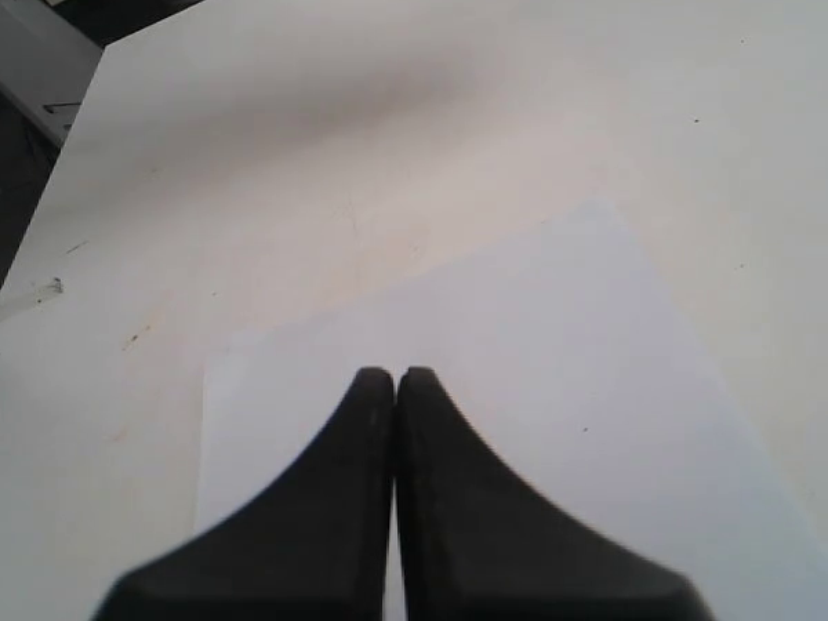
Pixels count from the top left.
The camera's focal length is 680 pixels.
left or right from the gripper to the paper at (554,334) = Right.
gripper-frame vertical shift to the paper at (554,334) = 0.061 meters down.
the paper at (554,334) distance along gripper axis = 0.168 meters.
